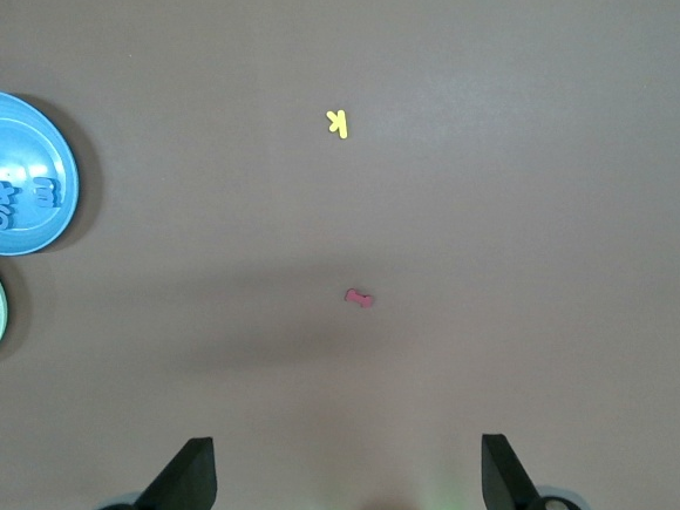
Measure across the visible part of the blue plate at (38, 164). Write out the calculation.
True size ≈ 16.7 cm
Edge pixels: (39, 111), (39, 249)
Size in pixels = 249 − 111 = 138 px
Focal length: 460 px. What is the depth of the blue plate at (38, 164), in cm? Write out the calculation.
Depth = focal length × true size / size in pixels = 460 × 16.7 / 138 = 55.7 cm
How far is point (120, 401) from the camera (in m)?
0.645
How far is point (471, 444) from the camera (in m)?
0.662
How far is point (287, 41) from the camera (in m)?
0.540
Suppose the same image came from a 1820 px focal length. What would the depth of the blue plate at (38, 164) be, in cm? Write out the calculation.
Depth = focal length × true size / size in pixels = 1820 × 16.7 / 138 = 220.2 cm
